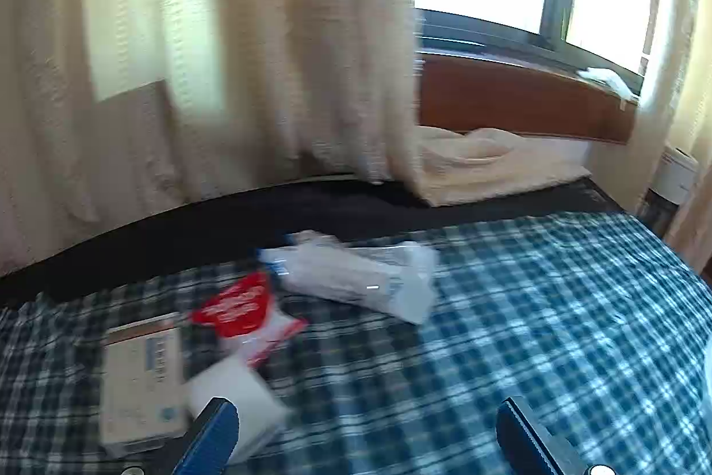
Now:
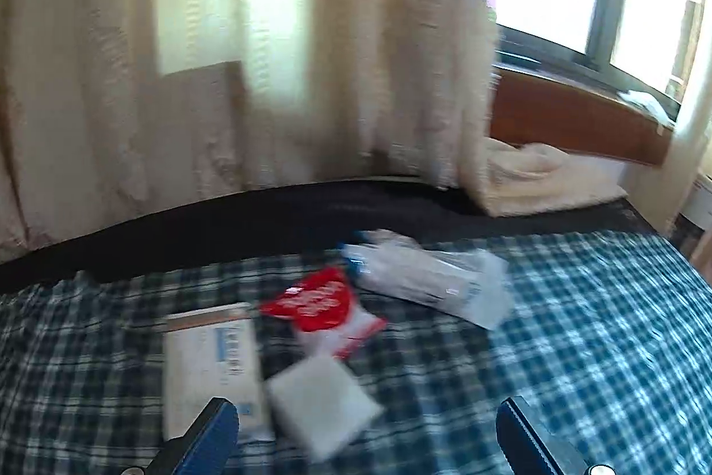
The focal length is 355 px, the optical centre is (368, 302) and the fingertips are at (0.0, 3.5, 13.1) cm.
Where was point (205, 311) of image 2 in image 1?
[139, 323]
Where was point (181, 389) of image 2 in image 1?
[116, 397]
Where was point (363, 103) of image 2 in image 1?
[281, 106]
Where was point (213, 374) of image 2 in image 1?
[141, 382]
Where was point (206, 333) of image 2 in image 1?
[139, 344]
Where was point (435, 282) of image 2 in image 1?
[356, 279]
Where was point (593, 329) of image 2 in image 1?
[541, 316]
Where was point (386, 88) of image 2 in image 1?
[299, 89]
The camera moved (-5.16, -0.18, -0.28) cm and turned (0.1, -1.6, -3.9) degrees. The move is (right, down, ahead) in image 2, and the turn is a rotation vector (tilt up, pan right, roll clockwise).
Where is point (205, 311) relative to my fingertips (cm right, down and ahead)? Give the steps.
Same point in image 1: (139, 323)
Lens distortion: too large to triangulate
Depth by eye ≈ 24.0 cm
Right of the camera ≈ -12.0 cm
Down from the camera ≈ 0.7 cm
From the fingertips = (right, down, depth) - fingertips = (-12.0, 0.7, 24.0) - (0.0, 3.5, 13.1) = (-12.0, -2.8, 10.9) cm
Would closing now pinch that exact spot? no
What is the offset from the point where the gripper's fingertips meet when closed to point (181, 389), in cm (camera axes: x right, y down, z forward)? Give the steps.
Same point in image 1: (116, 397)
Lens distortion: too large to triangulate
Depth by eye ≈ 19.3 cm
Right of the camera ≈ -11.6 cm
Down from the camera ≈ 5.4 cm
From the fingertips = (right, down, depth) - fingertips = (-11.6, 5.4, 19.3) - (0.0, 3.5, 13.1) = (-11.6, 1.9, 6.2) cm
Would closing now pinch that exact spot? no
